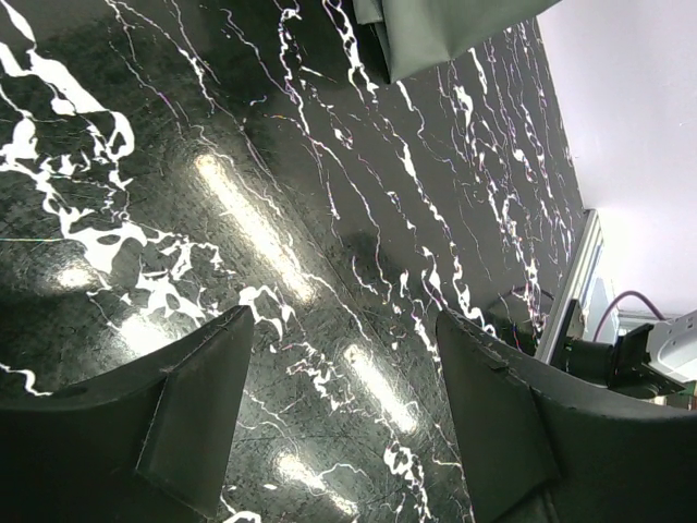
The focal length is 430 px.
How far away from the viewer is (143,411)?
7.2 cm

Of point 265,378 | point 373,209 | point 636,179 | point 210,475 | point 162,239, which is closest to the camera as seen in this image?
point 210,475

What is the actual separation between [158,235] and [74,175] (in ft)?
0.145

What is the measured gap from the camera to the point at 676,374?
0.502 m

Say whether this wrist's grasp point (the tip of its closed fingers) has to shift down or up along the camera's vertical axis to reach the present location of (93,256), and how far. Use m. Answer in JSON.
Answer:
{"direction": "up", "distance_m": 0.023}

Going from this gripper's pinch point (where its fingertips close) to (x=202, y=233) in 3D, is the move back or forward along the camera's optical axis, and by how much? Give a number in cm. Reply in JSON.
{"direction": "forward", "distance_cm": 8.0}

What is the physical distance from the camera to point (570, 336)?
0.659m

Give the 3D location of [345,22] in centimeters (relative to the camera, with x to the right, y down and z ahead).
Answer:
(-0.3, -17.7, 30.7)

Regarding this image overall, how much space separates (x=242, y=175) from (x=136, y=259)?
76 mm

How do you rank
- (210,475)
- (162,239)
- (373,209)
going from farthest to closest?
(373,209), (162,239), (210,475)

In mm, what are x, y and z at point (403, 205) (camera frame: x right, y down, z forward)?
(45, -51, 360)

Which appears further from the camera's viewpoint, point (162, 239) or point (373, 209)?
point (373, 209)

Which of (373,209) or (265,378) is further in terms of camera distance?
(373,209)

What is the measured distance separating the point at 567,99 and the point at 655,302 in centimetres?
49.9

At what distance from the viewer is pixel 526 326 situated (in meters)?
0.559

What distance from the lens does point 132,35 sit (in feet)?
0.662

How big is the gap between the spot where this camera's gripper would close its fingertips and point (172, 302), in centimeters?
11.3

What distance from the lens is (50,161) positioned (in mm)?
179

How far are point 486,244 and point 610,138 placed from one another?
38.7 centimetres

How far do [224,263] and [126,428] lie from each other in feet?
0.582

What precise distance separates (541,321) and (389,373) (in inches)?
13.64

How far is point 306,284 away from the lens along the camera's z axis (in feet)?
0.928

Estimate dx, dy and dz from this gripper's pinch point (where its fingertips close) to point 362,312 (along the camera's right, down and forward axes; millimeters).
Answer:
(11, 16, 174)

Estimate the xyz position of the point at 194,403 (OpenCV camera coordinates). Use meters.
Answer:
(-0.035, 0.031, 0.096)

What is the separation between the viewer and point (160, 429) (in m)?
0.079

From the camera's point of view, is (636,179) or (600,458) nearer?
(600,458)

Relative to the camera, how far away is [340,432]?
30.7 centimetres
